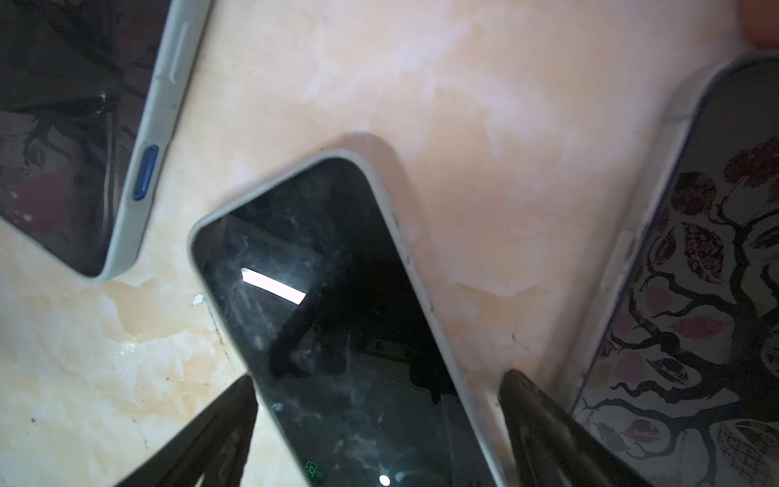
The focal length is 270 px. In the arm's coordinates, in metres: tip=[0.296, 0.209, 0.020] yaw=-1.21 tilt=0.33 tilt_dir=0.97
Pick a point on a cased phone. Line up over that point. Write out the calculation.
Cased phone: at (337, 315)
Going straight down, the gripper lands at: (377, 379)
Offset right in the picture ≈ -0.014 m
Offset up in the picture ≈ 0.022 m
Picture right, in the arm's axes = (cos(yaw), sin(yaw)) = (cos(-1.21), sin(-1.21)) = (0.353, -0.936)
Picture up, in the arm's axes = (-sin(yaw), cos(yaw)) = (0.936, 0.353)
Move = offset right · picture right + offset up · picture up = -0.014 · (0.353, -0.936) + 0.022 · (0.936, 0.353) = (0.016, 0.021) m
Goal = tip + move = (0.296, 0.209) + (0.016, 0.021) = (0.312, 0.230) m
Distance to move = √(0.016² + 0.021²) = 0.026 m
Lined up before the move (within 0.02 m)? 0.026 ≥ 0.02, so no
